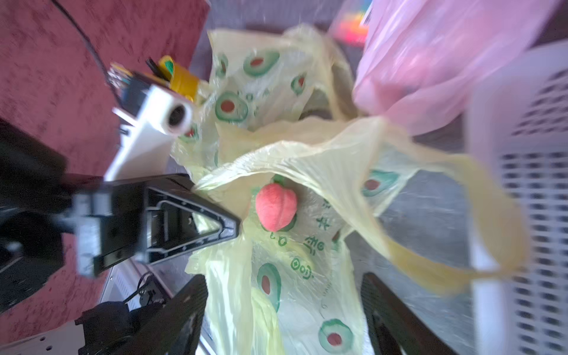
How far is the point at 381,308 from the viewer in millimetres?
78

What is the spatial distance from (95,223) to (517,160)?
1.256ft

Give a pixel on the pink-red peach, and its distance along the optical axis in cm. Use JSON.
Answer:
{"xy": [275, 206], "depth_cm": 26.6}

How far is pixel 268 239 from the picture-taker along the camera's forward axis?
317 mm

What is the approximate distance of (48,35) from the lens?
1.317 ft

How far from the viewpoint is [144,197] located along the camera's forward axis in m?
0.158

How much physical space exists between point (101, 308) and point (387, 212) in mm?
508

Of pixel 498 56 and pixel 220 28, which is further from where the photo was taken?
pixel 220 28

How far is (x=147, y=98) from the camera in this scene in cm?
15.7

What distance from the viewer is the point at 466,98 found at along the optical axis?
0.166 metres

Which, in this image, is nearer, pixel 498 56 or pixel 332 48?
pixel 498 56

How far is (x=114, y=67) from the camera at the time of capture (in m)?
0.367

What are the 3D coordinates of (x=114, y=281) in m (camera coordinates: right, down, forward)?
(-0.497, 0.301, 0.595)

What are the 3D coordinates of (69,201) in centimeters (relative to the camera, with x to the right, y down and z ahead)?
(-18.8, 2.3, 17.7)

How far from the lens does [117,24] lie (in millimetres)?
476

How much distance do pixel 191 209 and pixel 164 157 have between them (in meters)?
0.069

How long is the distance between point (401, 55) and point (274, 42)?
0.724ft

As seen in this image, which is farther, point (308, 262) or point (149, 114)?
point (308, 262)
